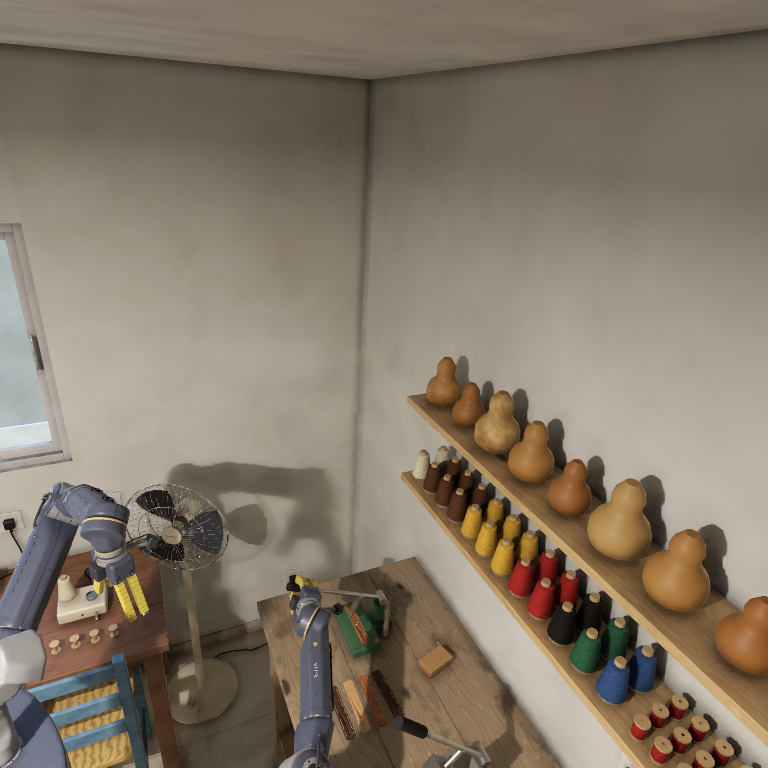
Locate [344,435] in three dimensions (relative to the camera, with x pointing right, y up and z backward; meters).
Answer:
(-0.190, -0.247, -2.627)

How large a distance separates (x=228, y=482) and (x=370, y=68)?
1.745 meters

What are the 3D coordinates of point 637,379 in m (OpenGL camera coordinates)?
(0.513, 0.009, -1.108)

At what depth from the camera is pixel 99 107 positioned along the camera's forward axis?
5.635 feet

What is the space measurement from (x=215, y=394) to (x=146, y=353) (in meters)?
0.319

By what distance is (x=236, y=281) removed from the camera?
2115 millimetres

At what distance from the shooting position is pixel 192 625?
2.370 metres

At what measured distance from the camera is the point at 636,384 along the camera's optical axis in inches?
43.76

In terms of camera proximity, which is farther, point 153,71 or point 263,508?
point 263,508

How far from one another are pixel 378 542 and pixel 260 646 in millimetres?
874

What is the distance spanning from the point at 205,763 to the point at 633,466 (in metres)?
2.210

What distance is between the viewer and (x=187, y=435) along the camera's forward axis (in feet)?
7.511

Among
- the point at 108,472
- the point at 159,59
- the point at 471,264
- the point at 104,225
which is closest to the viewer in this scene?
the point at 471,264

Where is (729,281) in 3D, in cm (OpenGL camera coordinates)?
(57.6, 17.1, -91.2)

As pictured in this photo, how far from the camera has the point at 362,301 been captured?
93.58 inches

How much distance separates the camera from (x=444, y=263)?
5.652 ft

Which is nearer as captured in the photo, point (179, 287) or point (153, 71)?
point (153, 71)

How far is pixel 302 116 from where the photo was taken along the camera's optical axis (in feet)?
6.478

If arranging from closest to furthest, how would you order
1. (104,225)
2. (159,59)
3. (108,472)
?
(159,59)
(104,225)
(108,472)

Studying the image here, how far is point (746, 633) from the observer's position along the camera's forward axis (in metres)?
0.832

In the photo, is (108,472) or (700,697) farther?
(108,472)

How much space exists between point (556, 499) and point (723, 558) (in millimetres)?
311

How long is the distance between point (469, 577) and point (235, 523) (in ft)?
4.025
